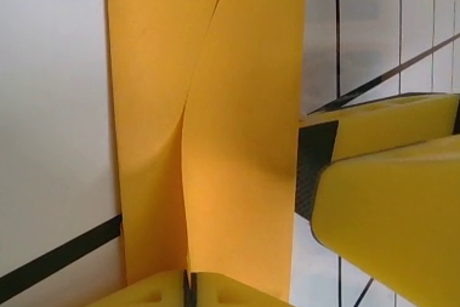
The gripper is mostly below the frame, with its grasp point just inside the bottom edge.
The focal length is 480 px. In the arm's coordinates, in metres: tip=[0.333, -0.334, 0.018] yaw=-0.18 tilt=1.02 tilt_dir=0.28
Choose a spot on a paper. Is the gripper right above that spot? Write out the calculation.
Paper: at (163, 70)
Where the gripper would land: (153, 285)
Error right in the image ≈ -0.002 m
Error up in the image ≈ 0.044 m
Image right, in the arm's axes = (cos(yaw), sin(yaw)) = (cos(-0.18), sin(-0.18)) = (0.984, -0.179)
Image up, in the arm's axes = (-sin(yaw), cos(yaw)) = (0.179, 0.984)
Move = error right × image right + error up × image up = -0.002 × (0.984, -0.179) + 0.044 × (0.179, 0.984) = (0.006, 0.044) m
Target = tip + move = (0.333, -0.334) + (0.006, 0.044) = (0.339, -0.290) m
Distance to move = √(0.006² + 0.044²) = 0.044 m
Lined up (within 0.02 m)? 0.044 ≥ 0.02, so no
